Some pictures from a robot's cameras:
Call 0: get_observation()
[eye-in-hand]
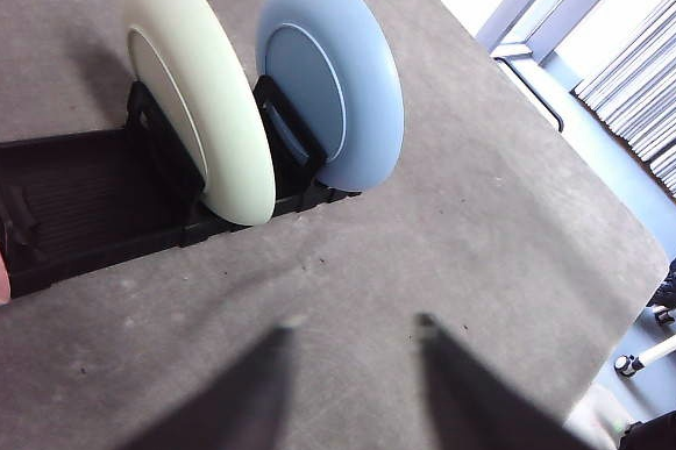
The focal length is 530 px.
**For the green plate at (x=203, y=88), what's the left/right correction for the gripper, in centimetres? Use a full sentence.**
To line the gripper up with the green plate at (x=203, y=88), it needs to move 8.8 cm left.

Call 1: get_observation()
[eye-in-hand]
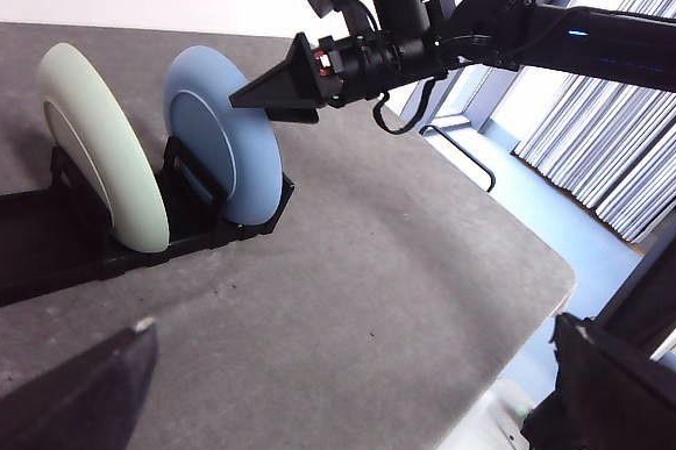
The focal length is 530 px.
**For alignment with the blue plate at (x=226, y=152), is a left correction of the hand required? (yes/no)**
yes

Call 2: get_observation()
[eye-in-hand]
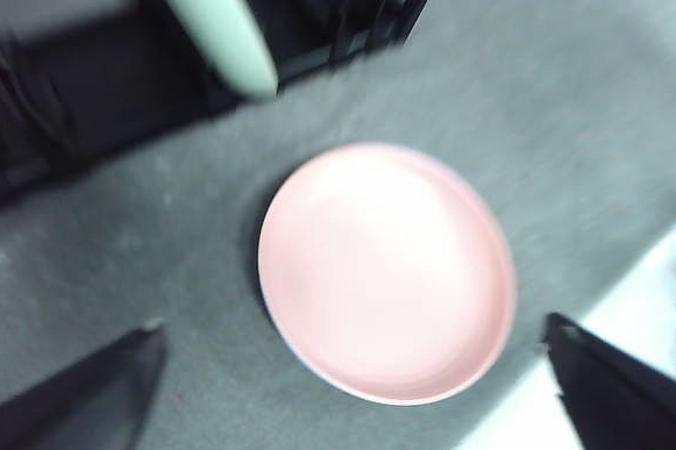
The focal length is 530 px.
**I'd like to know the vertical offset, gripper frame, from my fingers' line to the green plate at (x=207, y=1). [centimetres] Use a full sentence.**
In the gripper's frame, the green plate at (x=207, y=1) sits relative to its pointing line, up or down, at 7.4 cm up.

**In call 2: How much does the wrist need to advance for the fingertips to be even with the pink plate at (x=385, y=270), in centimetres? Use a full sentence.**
Measured along the approach axis, the fingertips are short of the pink plate at (x=385, y=270) by 27.2 cm.

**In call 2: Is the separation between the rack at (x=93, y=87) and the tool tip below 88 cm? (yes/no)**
yes

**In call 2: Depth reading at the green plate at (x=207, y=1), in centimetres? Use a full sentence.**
The image puts the green plate at (x=207, y=1) at a depth of 28.6 cm.

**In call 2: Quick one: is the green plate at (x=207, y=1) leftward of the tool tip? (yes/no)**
yes

